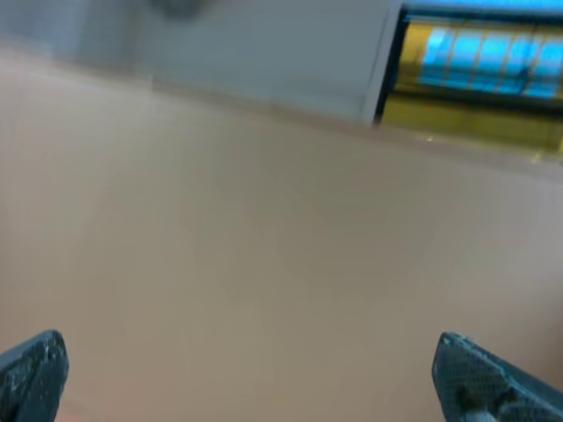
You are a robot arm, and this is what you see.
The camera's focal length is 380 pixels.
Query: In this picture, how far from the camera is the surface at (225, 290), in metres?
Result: Approximately 0.796 metres.
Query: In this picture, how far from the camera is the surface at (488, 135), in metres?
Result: Approximately 2.484 metres.
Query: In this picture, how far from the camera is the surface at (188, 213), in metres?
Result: Approximately 0.822 metres.
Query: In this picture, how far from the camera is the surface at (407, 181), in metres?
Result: Approximately 0.772 metres.
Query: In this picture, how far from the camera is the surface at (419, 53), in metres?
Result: Approximately 2.551 metres.
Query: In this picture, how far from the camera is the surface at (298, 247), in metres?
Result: Approximately 0.786 metres.
